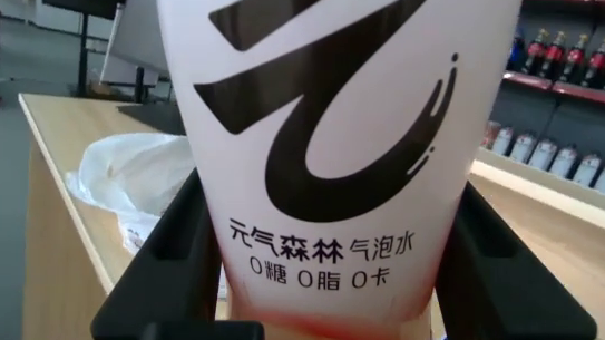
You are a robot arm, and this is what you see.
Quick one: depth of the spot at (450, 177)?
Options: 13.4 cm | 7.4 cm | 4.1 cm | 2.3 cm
7.4 cm

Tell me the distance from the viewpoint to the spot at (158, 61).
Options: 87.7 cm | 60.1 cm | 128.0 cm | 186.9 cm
87.7 cm

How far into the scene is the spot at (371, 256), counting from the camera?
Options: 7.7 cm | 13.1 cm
7.7 cm

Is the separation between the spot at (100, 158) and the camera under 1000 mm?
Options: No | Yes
Yes

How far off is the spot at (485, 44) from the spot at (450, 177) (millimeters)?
26 mm

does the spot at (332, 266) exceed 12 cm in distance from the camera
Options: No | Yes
No

